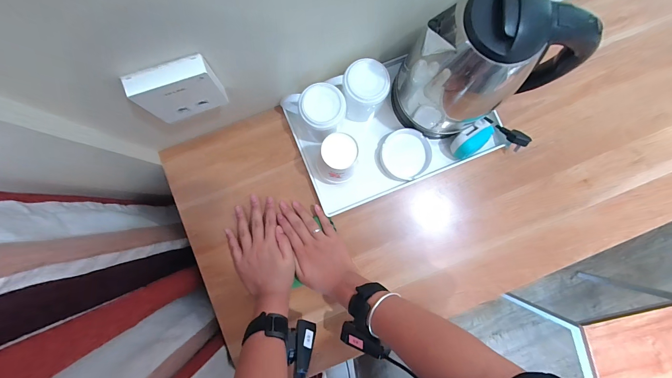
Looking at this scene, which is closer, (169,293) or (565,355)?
(169,293)

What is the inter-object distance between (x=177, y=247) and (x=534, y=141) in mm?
675

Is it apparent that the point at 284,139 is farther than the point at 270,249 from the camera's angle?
Yes

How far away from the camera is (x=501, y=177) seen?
1.703 feet

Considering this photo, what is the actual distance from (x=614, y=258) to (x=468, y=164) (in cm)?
119.3

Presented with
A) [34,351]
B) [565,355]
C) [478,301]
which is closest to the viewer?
[34,351]

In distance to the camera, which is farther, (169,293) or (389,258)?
(389,258)

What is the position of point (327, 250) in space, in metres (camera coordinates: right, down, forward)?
(-0.013, 0.099, 0.464)

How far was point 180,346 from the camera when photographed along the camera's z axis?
1.387 ft

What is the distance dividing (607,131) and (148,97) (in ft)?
2.387

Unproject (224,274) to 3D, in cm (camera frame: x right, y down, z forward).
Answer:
(-18.7, 14.4, 48.8)

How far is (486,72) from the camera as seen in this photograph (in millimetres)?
351

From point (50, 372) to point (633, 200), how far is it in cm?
83.0

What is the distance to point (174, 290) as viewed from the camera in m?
0.444

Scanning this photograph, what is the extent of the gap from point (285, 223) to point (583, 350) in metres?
0.947

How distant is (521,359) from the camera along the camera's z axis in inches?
48.66

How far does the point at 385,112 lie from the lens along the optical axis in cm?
52.4

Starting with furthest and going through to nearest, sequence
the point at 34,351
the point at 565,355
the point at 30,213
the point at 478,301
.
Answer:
the point at 565,355, the point at 478,301, the point at 30,213, the point at 34,351

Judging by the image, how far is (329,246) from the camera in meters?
0.466

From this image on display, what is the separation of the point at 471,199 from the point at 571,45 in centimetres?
25.6

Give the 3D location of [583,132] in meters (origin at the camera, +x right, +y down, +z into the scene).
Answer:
(0.449, -0.103, 0.527)

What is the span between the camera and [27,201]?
372mm

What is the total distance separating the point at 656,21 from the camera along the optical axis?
1.875 feet
